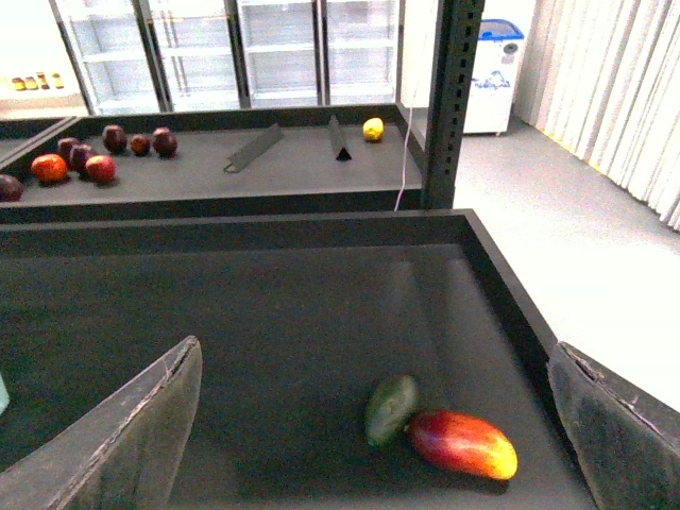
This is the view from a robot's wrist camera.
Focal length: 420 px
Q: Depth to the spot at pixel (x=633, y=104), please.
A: 248.1 cm.
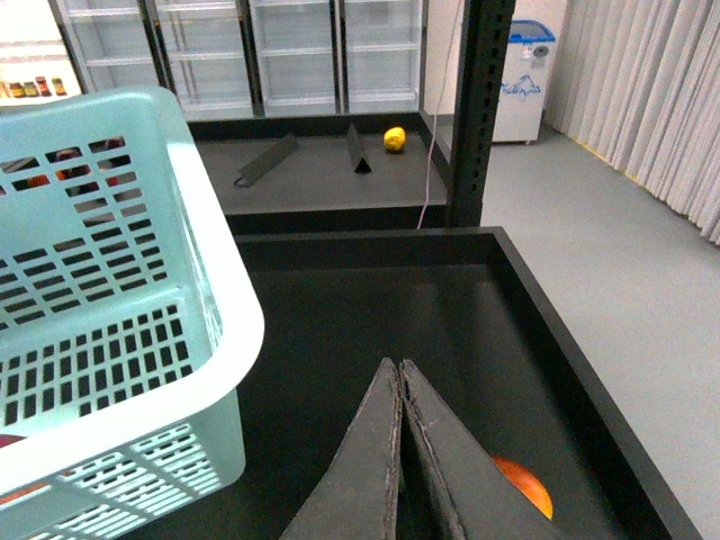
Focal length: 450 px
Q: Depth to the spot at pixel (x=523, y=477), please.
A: 45.3 cm.
